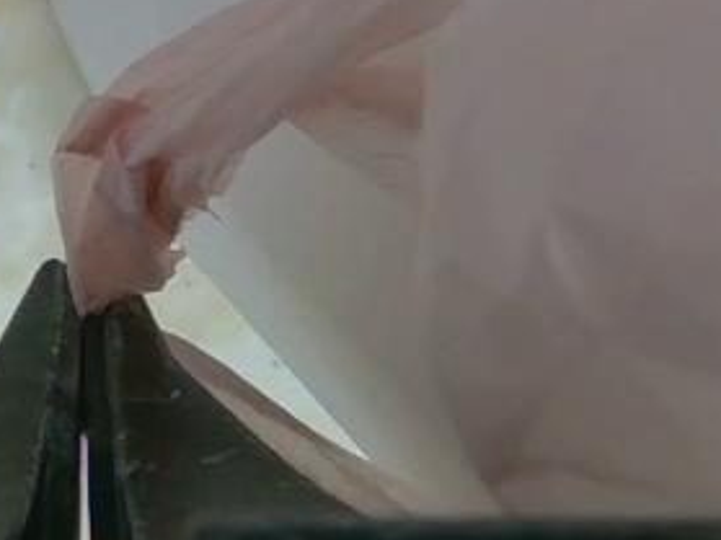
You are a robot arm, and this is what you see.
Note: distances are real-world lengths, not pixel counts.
> Estimate the distance that separates the spot at x=45, y=373 and the spot at x=200, y=337. Use a full sentence.
The vector from the spot at x=45, y=373 to the spot at x=200, y=337 has a length of 19.8cm.
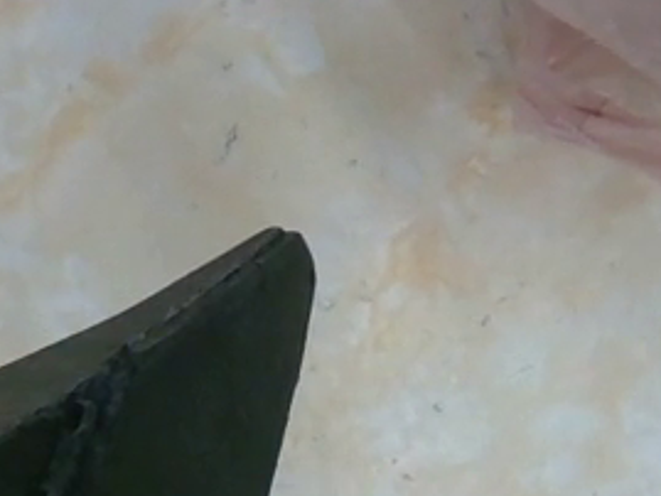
> Estimate the distance that separates the spot at x=401, y=33 and the spot at x=512, y=450. Use a full sentence.
The vector from the spot at x=401, y=33 to the spot at x=512, y=450 has a length of 13.0cm.
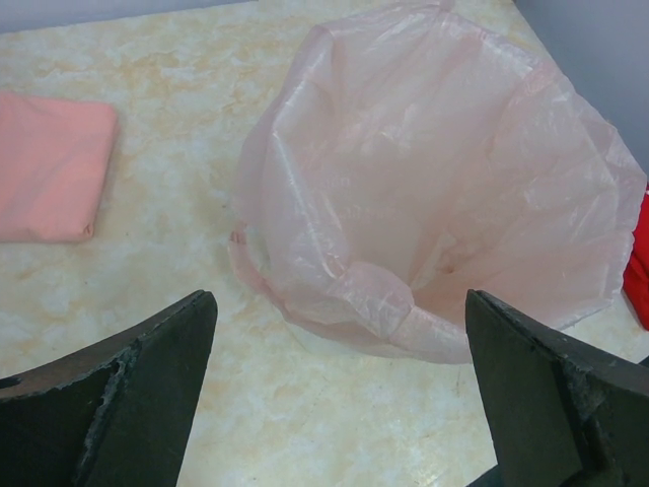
> Estimate the distance that separates the spot at x=458, y=300 and the spot at x=479, y=236. Use a full sentence.
The vector from the spot at x=458, y=300 to the spot at x=479, y=236 has a length of 5.9cm.
